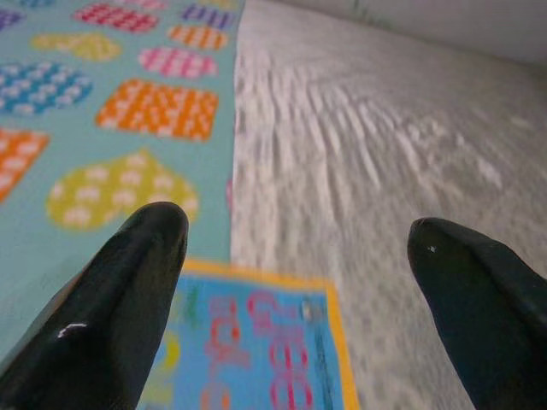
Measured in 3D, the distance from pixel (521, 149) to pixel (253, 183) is 567 mm.
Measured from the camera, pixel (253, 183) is 391 mm away.
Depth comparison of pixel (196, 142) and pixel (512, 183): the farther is pixel (512, 183).
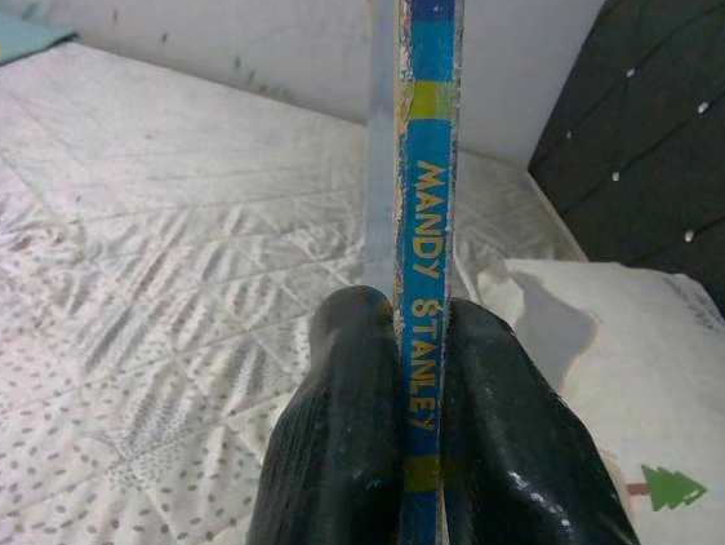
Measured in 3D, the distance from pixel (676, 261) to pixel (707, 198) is 112 mm.
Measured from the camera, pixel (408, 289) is 77 mm away.
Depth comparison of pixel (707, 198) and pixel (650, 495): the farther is pixel (707, 198).
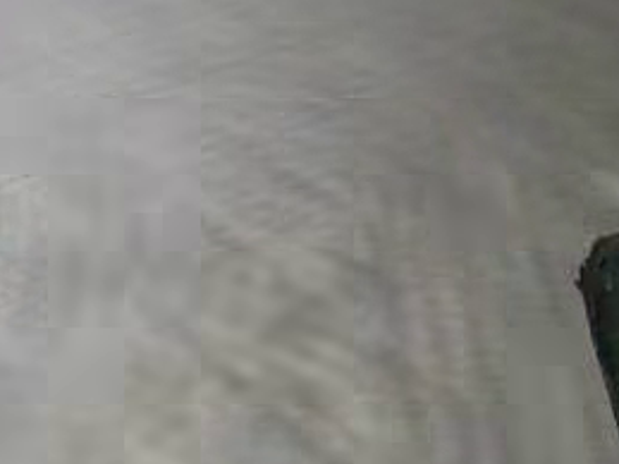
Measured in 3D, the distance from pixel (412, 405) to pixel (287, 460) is 91 mm.
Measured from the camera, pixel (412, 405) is 600 mm away.
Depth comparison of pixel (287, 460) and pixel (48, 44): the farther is pixel (48, 44).
